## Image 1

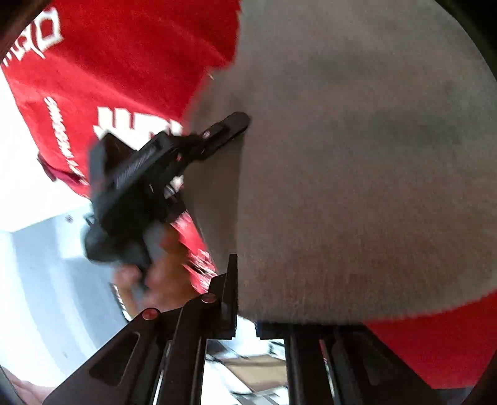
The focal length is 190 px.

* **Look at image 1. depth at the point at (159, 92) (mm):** 260
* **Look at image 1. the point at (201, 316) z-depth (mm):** 69
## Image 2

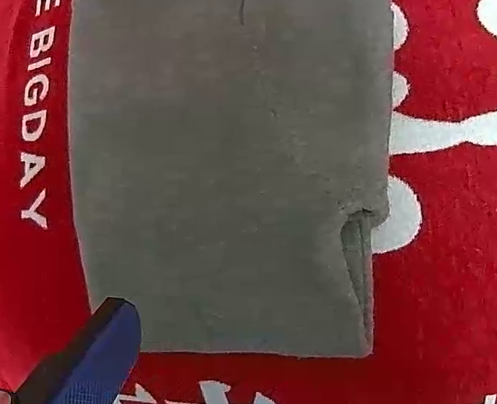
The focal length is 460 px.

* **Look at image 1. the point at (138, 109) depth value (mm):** 317
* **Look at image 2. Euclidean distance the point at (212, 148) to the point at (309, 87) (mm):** 71
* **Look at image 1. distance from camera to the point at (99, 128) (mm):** 340
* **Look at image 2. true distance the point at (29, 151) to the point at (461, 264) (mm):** 374
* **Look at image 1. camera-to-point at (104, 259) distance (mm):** 110
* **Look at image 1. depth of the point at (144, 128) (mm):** 373
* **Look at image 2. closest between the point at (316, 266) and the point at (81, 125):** point at (316, 266)
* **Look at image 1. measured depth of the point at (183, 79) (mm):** 243
